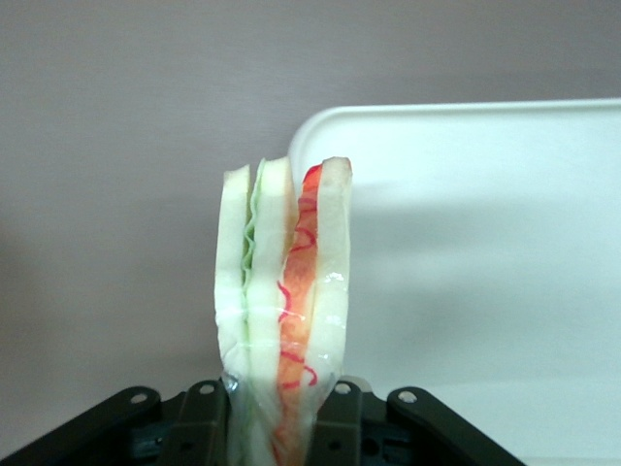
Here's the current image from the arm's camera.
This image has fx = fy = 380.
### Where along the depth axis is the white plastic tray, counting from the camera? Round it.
Roughly 25 cm.

